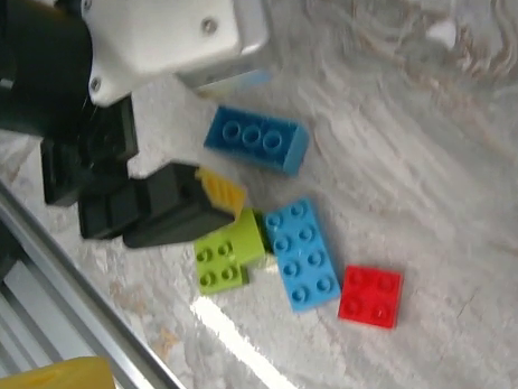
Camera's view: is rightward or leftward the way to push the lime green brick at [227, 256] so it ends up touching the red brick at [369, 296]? rightward
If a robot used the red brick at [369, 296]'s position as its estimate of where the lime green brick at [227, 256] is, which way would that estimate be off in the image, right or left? right
